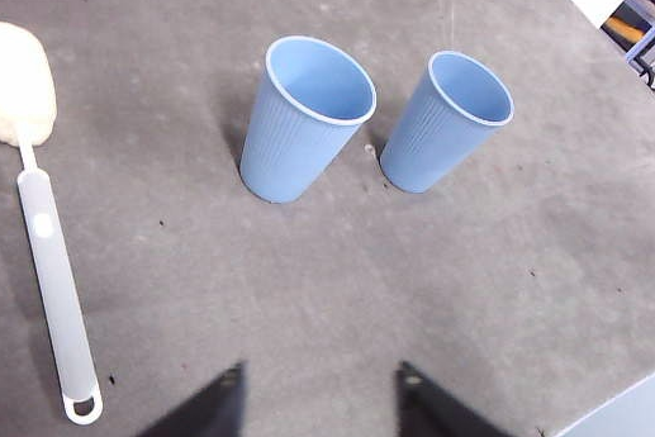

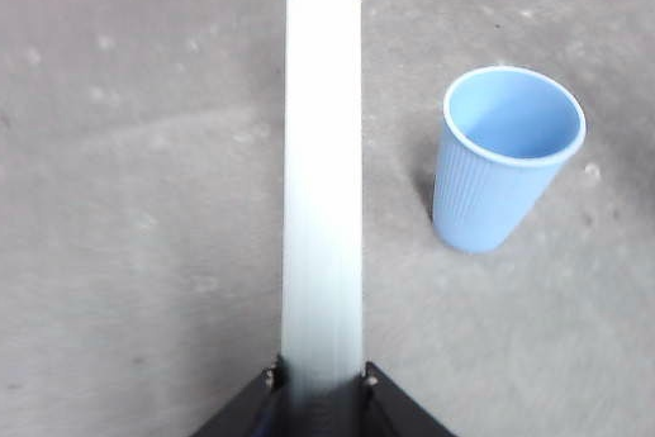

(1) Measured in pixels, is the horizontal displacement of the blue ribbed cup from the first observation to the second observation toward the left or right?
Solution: Right
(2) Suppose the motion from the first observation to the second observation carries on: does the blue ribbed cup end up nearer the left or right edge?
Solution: Right
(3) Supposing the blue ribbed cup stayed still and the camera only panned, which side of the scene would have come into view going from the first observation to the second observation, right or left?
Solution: Left
